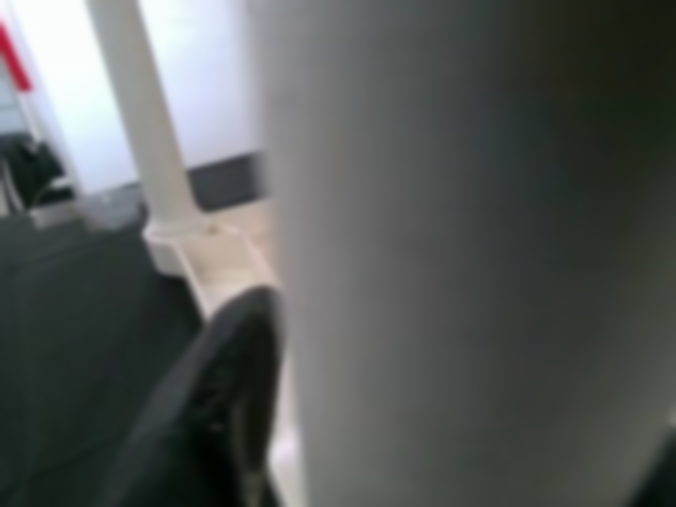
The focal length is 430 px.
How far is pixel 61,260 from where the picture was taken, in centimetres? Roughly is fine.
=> 44
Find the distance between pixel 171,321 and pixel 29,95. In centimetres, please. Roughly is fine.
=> 77
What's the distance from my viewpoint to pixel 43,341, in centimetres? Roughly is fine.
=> 34
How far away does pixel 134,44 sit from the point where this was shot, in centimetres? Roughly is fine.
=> 34
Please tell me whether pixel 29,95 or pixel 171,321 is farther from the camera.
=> pixel 29,95
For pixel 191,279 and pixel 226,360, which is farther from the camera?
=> pixel 191,279
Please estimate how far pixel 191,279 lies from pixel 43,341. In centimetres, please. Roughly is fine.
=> 12
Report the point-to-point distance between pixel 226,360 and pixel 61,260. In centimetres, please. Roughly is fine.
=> 45
